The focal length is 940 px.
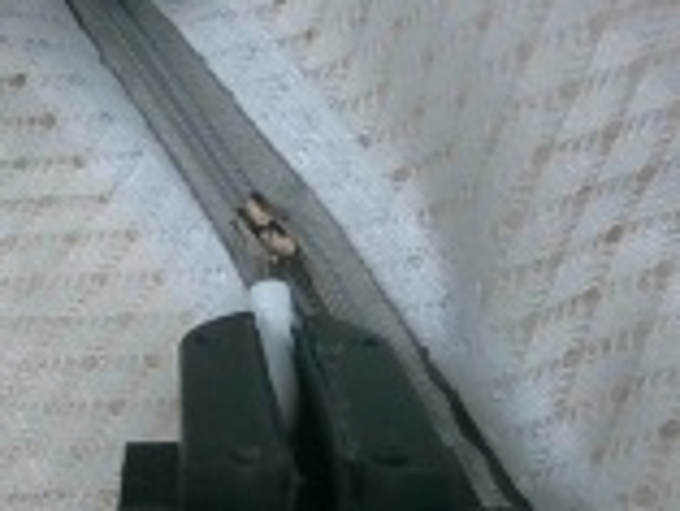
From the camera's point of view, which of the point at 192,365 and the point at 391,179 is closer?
the point at 192,365

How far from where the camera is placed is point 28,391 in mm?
117

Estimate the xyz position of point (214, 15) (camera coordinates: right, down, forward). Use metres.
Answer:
(-0.017, -0.032, 0.129)

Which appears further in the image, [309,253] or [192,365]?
[309,253]

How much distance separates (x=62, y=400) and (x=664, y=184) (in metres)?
0.08

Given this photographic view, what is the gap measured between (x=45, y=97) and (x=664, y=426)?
0.285 ft

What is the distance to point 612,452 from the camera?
111mm

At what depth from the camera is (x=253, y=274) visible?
0.11 meters

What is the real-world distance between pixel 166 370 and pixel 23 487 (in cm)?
2.4

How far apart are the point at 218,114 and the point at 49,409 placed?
4.4 centimetres

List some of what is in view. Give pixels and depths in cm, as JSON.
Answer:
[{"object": "metal slider", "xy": [266, 231], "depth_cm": 11.7}, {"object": "grey zipper", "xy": [179, 101], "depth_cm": 12.4}]

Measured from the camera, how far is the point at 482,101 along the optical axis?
120 millimetres

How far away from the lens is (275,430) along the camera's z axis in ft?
0.24

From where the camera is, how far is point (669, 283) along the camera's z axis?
0.371 ft

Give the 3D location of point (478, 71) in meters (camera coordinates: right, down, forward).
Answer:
(0.016, -0.022, 0.121)

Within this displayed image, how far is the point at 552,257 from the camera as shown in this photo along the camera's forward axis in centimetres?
11.5

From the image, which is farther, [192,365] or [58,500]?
[58,500]

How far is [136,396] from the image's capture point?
11.6 cm
